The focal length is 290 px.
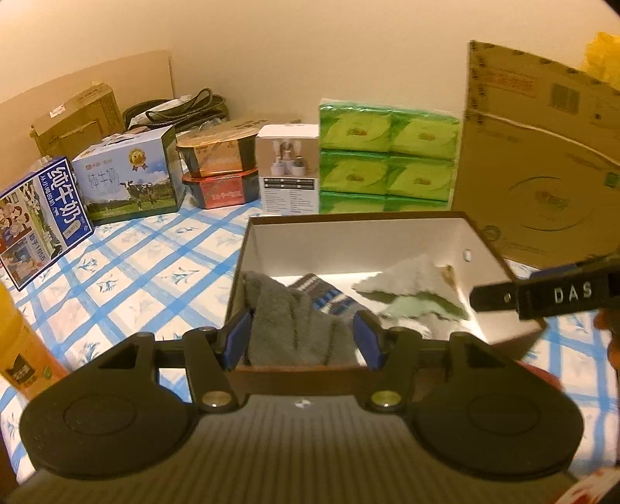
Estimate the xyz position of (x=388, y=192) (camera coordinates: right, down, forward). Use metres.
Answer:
(0.166, -0.102, 0.536)

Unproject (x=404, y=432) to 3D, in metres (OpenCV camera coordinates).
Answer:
(0.020, 0.037, 0.046)

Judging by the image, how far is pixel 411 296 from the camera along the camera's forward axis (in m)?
0.376

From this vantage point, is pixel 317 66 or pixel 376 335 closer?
pixel 376 335

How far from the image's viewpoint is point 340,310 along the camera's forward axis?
15.31 inches

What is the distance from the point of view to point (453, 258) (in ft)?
1.467

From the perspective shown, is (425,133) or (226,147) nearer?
(425,133)

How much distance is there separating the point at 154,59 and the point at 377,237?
64.74 inches

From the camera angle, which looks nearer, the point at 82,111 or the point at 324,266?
the point at 324,266

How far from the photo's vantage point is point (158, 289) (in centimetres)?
46.0

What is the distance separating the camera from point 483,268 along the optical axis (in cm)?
36.2

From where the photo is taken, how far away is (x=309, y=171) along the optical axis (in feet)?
1.894

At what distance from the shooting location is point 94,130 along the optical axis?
2.870 ft

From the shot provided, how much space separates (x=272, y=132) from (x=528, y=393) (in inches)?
23.63

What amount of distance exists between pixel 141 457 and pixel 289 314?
0.290m

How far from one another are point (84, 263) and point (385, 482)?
703mm

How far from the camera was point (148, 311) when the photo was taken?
1.373 feet

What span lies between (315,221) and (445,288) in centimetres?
20.7

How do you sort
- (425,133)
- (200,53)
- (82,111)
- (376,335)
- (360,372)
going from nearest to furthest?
(376,335)
(360,372)
(425,133)
(82,111)
(200,53)

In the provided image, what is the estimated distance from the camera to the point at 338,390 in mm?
235

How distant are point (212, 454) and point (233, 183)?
0.663 metres

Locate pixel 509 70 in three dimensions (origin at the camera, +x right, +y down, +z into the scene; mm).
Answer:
(335, -283, 312)

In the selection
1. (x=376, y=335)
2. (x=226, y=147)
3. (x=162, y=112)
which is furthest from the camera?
(x=162, y=112)
